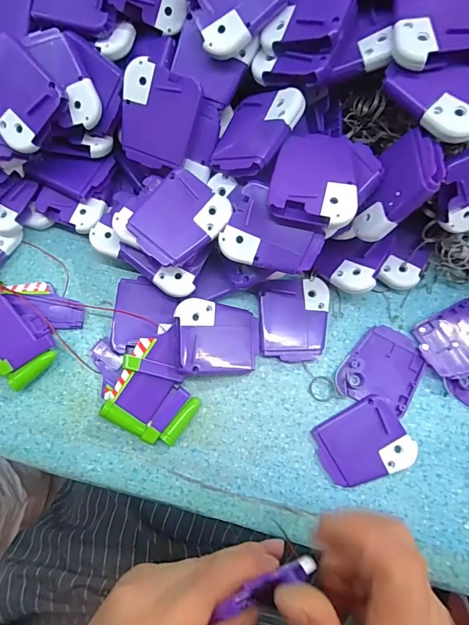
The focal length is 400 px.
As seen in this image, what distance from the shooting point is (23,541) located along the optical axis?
373mm

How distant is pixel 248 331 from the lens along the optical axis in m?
0.298

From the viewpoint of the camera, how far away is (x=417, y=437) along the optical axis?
298mm

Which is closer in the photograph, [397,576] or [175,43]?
[397,576]

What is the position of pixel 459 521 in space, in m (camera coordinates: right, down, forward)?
(0.152, 0.142, 0.286)

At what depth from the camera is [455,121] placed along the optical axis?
0.753 ft

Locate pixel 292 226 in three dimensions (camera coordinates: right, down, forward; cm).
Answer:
(3.7, -5.5, 25.9)

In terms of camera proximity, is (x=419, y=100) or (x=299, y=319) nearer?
(x=419, y=100)

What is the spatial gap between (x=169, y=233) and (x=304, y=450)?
0.593 feet

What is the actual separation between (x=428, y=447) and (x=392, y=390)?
0.046 m

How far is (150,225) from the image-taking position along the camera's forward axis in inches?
10.39

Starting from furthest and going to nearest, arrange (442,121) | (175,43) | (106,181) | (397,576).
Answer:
(106,181) → (175,43) → (442,121) → (397,576)

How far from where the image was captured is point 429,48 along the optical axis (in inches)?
8.80

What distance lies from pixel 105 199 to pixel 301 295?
168mm

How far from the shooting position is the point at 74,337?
0.995ft

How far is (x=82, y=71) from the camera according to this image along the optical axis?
0.259 m

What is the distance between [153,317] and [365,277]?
0.155 m

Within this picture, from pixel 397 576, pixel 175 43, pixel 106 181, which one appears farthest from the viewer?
pixel 106 181

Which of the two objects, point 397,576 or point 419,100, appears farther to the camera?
point 419,100

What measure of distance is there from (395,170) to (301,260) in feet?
0.255

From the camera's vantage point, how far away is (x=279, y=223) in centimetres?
26.0

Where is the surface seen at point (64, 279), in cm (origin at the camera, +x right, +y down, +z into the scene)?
(-13.6, -2.7, 31.2)
